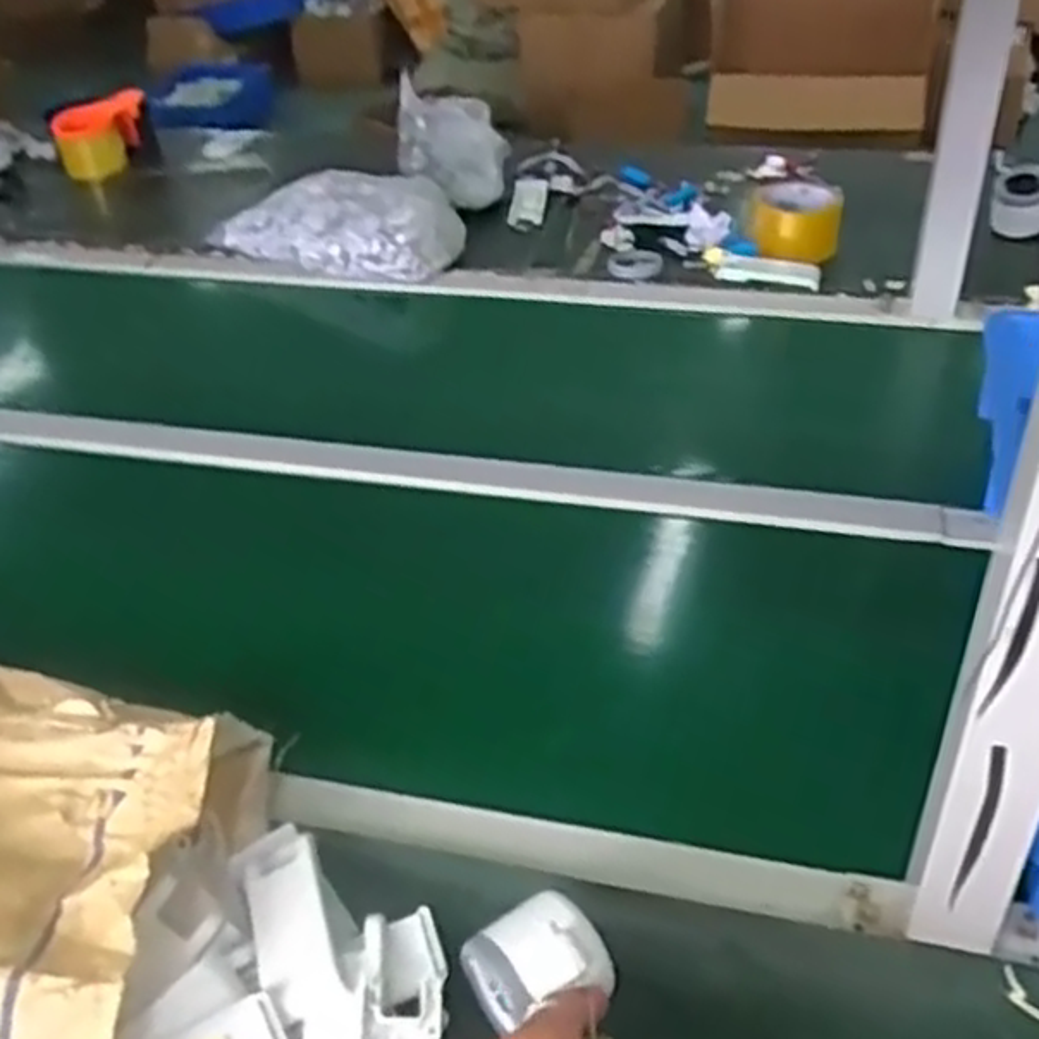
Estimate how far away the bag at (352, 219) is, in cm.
130.2
